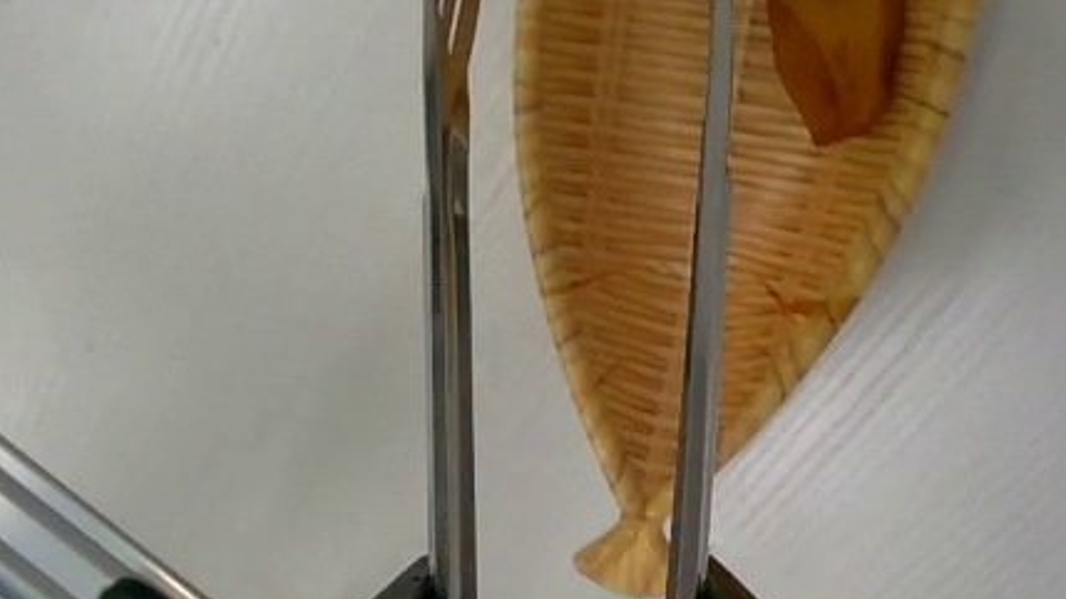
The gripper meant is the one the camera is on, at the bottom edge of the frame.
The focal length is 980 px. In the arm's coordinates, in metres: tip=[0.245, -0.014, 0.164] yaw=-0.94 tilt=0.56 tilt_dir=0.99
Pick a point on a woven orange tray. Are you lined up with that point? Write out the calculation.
Woven orange tray: at (612, 58)
Going straight down, the gripper lands at: (670, 355)
Error right in the picture: about -0.019 m
Error up in the picture: about 0.077 m
Picture right, in the arm's axes = (cos(yaw), sin(yaw)) = (cos(-0.94), sin(-0.94)) = (0.590, -0.808)
Picture up, in the arm's axes = (-sin(yaw), cos(yaw)) = (0.808, 0.590)
Move = error right * picture right + error up * picture up = -0.019 * (0.590, -0.808) + 0.077 * (0.808, 0.590) = (0.051, 0.061) m
Goal = tip + move = (0.245, -0.014) + (0.051, 0.061) = (0.296, 0.047) m
Length of the move = sqrt(0.051^2 + 0.061^2) = 0.080 m
Lined up (within 0.02 m)? 0.080 >= 0.02, so no
